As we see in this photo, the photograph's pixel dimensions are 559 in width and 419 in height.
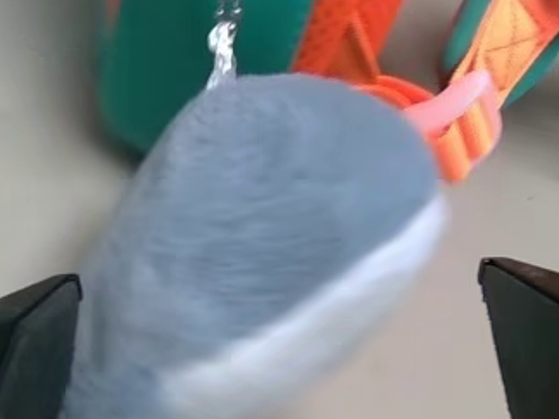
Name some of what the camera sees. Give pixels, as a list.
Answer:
- grey plush toy (257, 264)

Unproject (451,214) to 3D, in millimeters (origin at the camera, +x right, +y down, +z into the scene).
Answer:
(73, 3, 299)

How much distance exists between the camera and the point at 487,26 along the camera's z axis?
0.208 metres

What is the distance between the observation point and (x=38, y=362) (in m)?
0.096

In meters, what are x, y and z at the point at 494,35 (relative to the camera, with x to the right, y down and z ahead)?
(0.062, -0.050, 0.209)

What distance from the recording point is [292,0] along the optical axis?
0.617 ft

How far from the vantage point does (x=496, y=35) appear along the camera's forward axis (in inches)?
8.22

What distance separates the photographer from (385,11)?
0.204 meters

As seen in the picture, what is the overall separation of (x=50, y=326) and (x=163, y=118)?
4.96 inches

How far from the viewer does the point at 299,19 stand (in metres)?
0.192

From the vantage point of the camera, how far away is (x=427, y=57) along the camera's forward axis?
37.6 cm

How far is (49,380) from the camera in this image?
0.328 ft
